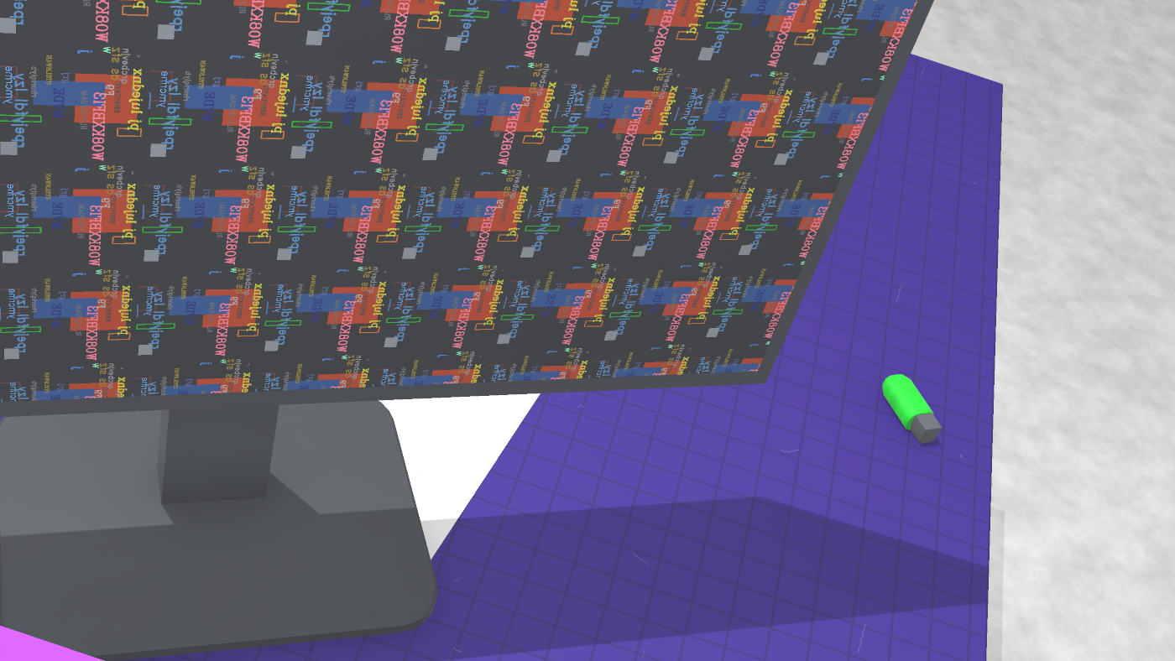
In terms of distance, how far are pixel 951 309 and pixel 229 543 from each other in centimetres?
56.8

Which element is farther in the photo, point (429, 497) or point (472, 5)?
point (429, 497)

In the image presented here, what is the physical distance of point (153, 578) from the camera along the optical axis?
0.795 metres

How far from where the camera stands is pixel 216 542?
32.29 inches

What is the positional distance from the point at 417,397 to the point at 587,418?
17.9cm

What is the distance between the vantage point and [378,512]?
86.0 centimetres

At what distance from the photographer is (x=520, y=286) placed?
0.775 m

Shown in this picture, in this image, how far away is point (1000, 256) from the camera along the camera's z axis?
261.8 cm

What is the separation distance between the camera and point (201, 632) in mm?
778

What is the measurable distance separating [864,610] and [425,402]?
28.7 cm

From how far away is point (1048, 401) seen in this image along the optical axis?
7.761 ft

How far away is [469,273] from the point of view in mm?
759

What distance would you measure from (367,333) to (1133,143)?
8.337ft

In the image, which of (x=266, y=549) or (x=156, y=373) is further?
(x=266, y=549)

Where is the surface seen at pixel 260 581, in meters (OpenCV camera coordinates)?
(-0.169, 0.130, 0.809)

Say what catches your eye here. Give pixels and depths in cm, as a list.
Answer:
- plug (911, 408): 102.3 cm

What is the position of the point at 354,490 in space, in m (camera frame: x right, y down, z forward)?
(-0.130, 0.089, 0.868)
